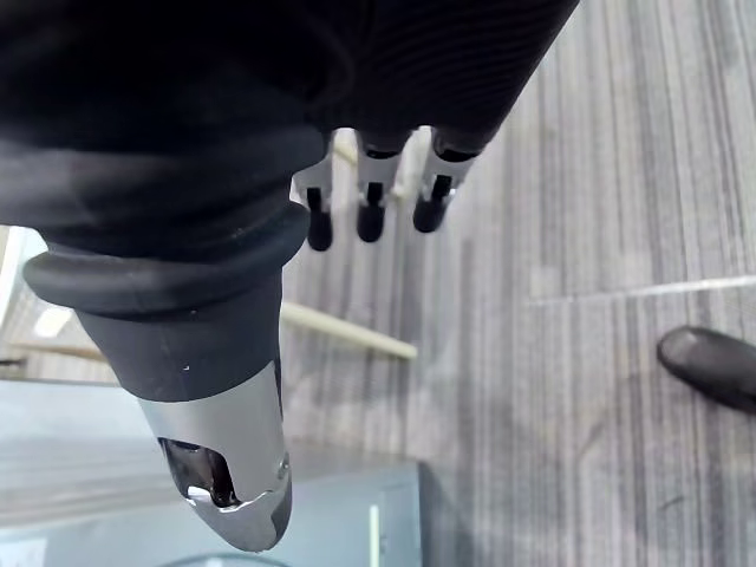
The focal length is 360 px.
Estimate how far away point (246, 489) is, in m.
0.069
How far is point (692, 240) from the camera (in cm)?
44.5
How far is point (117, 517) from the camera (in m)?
0.300
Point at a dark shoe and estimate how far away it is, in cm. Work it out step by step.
Position in the image: (715, 363)
Edge pixels: (701, 393), (723, 334)
Span in the image = √((723 − 701)² + (393 − 334)²) = 63 px
True span ≈ 7.2 cm
Depth = focal length × true span / span in the image = 360 × 7.2 / 63 = 41.1 cm
